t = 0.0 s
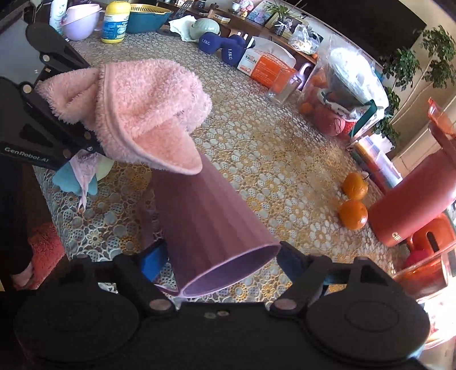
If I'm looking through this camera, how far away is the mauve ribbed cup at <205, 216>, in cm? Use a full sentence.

The distance between the camera and the mauve ribbed cup at <205, 216> comes out to 11.4 cm.

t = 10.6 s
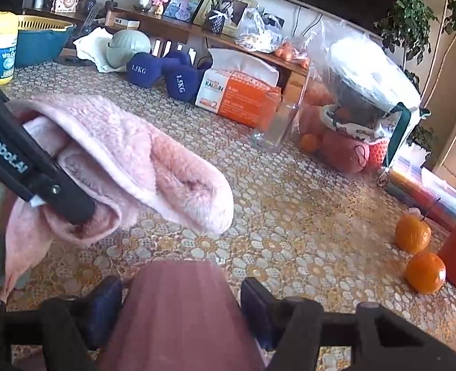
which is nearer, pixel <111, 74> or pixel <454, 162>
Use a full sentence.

Of pixel <111, 74> and pixel <454, 162>, the shallower in depth is pixel <111, 74>.

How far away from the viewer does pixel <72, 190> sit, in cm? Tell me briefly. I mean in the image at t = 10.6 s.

The range from the camera to pixel <72, 190> is 15.2 cm.

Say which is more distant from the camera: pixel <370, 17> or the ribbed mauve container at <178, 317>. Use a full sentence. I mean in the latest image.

Checking pixel <370, 17> against the ribbed mauve container at <178, 317>, the farther from the camera turns out to be pixel <370, 17>.

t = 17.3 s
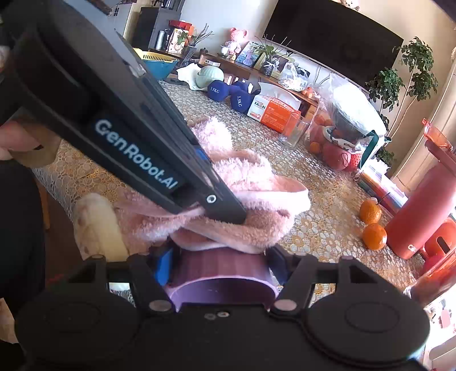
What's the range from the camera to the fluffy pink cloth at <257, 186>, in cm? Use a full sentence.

The depth at the fluffy pink cloth at <257, 186> is 14.0 cm.

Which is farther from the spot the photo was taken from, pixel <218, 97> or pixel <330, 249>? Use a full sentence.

Of pixel <218, 97> and pixel <330, 249>, the more remote from the camera is pixel <218, 97>.

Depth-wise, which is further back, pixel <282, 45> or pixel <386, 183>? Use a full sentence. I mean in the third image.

Comparing pixel <282, 45> with pixel <386, 183>, the object at greater depth is pixel <282, 45>.

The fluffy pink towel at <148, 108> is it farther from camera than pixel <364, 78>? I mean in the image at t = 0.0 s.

No.

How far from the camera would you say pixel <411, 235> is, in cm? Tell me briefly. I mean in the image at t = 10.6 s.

In camera coordinates, pixel <411, 235> has a depth of 39.2 cm.

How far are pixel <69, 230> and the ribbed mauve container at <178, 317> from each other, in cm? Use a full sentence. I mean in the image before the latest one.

Pixel <69, 230> and the ribbed mauve container at <178, 317> sit about 10.0 cm from each other.

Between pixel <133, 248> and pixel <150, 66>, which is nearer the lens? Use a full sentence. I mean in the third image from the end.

Of pixel <150, 66> and pixel <133, 248>, the shallower in depth is pixel <150, 66>.

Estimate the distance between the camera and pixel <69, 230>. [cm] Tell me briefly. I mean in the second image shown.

Pixel <69, 230> sits 17.0 cm from the camera.

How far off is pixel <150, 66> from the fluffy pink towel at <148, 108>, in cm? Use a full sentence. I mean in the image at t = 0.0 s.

The direct distance between the fluffy pink towel at <148, 108> and pixel <150, 66> works out to 4.1 cm.

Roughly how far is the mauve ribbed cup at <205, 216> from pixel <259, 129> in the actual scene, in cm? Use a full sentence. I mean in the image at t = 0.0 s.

Measured point to point, the mauve ribbed cup at <205, 216> and pixel <259, 129> are 27.7 cm apart.

